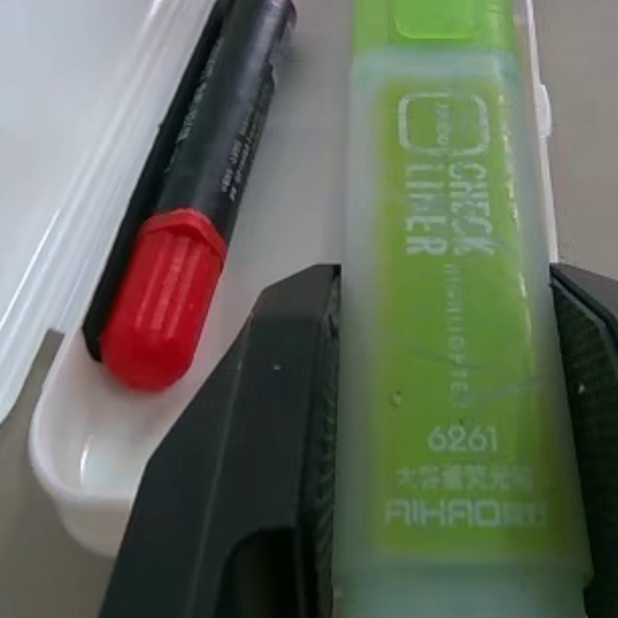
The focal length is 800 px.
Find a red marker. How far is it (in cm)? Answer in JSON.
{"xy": [152, 332], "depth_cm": 14.9}
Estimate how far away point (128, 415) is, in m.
0.154
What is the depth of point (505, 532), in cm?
7.6
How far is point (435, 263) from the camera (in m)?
0.092
